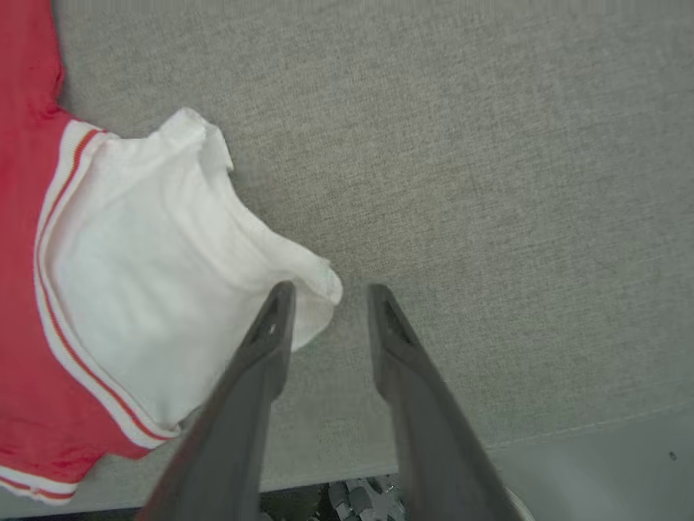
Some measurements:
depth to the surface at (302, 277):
5.1 in.
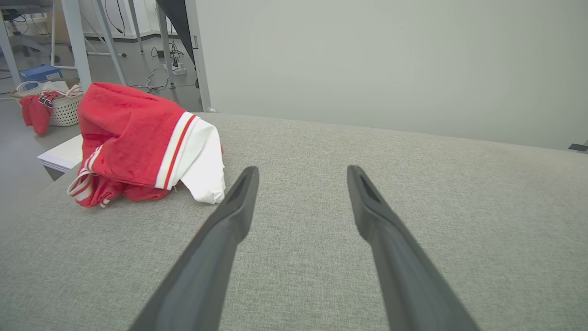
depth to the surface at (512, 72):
21.1 in.
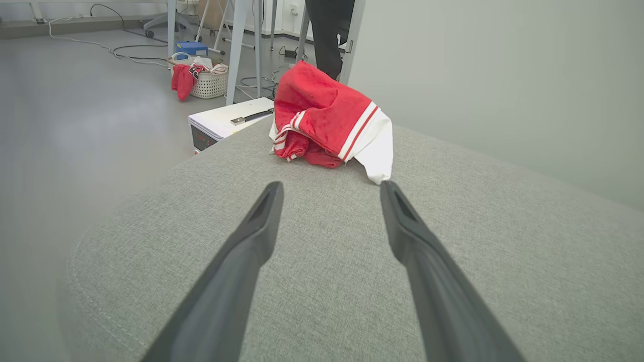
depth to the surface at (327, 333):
7.1 in.
